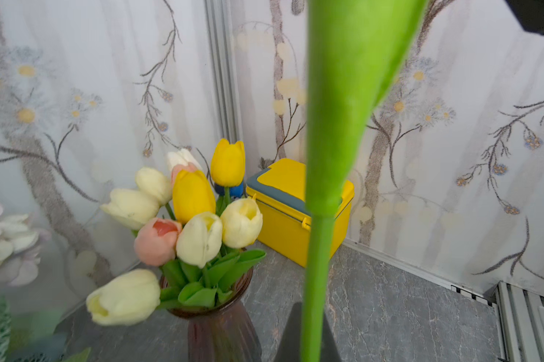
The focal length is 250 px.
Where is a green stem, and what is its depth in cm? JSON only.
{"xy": [310, 310], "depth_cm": 6.2}
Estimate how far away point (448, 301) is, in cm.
49.8
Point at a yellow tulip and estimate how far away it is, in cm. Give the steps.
Position in the image: (229, 154)
Edge pixels: (224, 186), (231, 144)
Span in pixels = √((231 − 224)² + (186 − 144)²) = 43 px
Actual span ≈ 3.9 cm
Depth = focal length × actual span / span in pixels = 250 × 3.9 / 43 = 22.7 cm
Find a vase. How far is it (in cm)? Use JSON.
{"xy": [222, 336], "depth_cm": 28.6}
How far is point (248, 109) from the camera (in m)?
0.661
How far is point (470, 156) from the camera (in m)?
0.473
